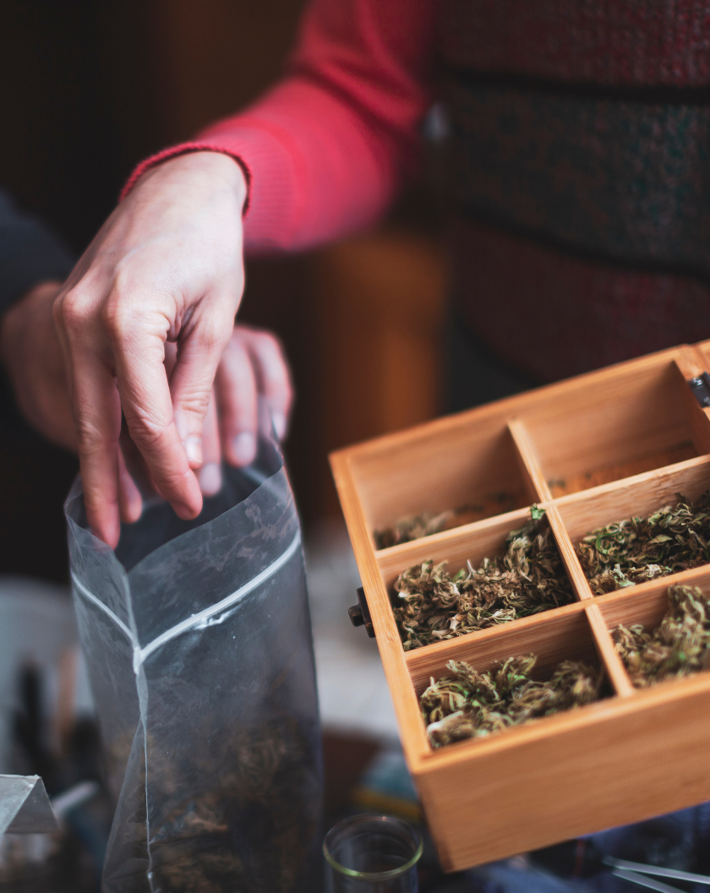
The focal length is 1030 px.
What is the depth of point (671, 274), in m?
0.521
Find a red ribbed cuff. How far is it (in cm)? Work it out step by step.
Location: (183, 152)
Edge pixels: (135, 168), (248, 166)
Apparent size = √((248 - 135)² + (168 - 166)²) = 113 px
Actual size ≈ 5.2 cm
Distance = focal length · actual size / apparent size = 1030 · 5.2 / 113 = 47.4 cm
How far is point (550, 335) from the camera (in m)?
0.595
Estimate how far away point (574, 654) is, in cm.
39.6
